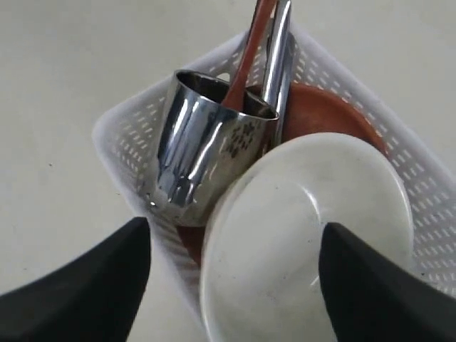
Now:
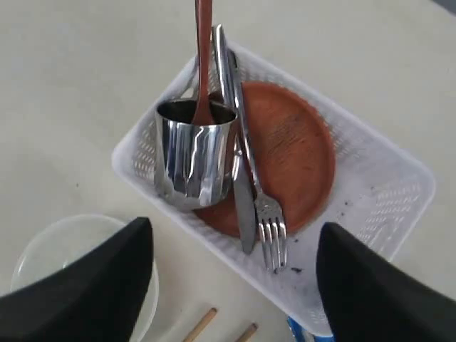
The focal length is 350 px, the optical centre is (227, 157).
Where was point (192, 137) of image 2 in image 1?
[212, 122]
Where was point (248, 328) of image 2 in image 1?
out of view
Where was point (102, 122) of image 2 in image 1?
[107, 95]
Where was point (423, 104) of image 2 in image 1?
out of view
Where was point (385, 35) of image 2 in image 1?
out of view
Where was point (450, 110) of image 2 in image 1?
out of view
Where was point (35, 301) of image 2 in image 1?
on the gripper
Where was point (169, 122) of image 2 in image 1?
[187, 93]
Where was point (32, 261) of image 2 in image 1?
out of view
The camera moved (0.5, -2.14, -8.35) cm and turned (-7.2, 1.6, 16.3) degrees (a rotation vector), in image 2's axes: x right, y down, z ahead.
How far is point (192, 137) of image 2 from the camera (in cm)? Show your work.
Same point in image 1: (212, 122)
Lens distortion: small
Corrected for the turn = (212, 122) rotated by (7.2, -1.6, -16.3) degrees = (186, 84)
Disparity in y = 84 - 137 = -53 px
Pixels from centre = 84 - 157 = -73 px
Depth = (focal length * move down - pixels from centre * move ahead) / disparity = (350 * (-2.14) - (-73) * (-8.35)) / (-53) = (-749 - 609.55) / (-53) = -1358.55 / (-53) = 25.6 cm
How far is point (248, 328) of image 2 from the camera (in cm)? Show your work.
Same point in image 1: out of view, so can't triangulate
Depth by eye: about 33.4 cm
